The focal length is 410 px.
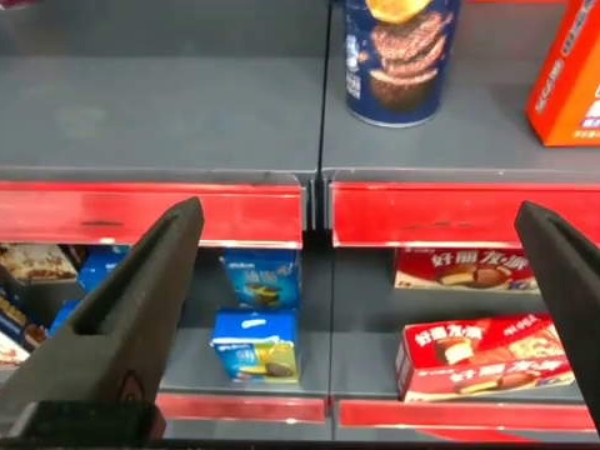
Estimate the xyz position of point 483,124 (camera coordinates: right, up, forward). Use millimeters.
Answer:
(124, 68, 267)

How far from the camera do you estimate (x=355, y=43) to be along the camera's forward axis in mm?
246

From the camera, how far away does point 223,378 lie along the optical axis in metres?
0.561

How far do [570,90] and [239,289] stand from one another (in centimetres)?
46.1

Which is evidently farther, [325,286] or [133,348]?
[325,286]

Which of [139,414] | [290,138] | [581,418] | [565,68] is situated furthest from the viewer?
[581,418]

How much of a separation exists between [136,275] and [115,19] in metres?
0.410

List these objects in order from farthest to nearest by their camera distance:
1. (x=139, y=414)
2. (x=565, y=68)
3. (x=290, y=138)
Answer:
1. (x=290, y=138)
2. (x=565, y=68)
3. (x=139, y=414)

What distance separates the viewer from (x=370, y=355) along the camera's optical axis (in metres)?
0.562

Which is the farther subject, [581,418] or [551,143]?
[581,418]

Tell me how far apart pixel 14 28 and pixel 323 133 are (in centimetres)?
33.8

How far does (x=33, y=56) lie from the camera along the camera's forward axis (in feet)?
1.212

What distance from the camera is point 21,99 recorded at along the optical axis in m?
0.327

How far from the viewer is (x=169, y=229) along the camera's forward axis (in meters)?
0.105

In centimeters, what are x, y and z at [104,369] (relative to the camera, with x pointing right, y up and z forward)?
(-3.2, -2.4, 7.0)

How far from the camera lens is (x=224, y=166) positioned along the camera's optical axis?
0.854 ft

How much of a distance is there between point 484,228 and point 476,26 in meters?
0.218

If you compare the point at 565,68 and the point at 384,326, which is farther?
the point at 384,326

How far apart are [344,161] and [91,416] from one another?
0.694ft

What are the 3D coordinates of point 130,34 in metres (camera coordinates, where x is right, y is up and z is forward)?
(-0.156, 0.177, 0.390)

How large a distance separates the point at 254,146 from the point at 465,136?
13.9cm

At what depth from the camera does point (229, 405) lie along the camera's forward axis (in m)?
0.562

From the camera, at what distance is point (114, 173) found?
0.876 feet
